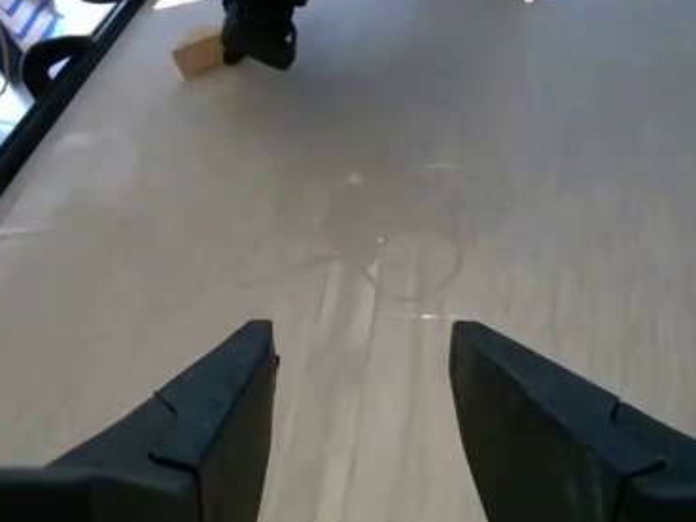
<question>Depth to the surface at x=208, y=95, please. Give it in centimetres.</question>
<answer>52.1</answer>
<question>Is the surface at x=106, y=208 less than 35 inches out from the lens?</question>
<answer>yes</answer>
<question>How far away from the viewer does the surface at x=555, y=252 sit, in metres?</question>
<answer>0.344</answer>
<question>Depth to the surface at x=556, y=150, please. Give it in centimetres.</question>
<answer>39.3</answer>
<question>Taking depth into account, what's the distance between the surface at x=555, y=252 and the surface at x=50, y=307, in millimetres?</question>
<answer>319</answer>
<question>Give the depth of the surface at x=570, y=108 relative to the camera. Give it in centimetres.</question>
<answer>41.5</answer>
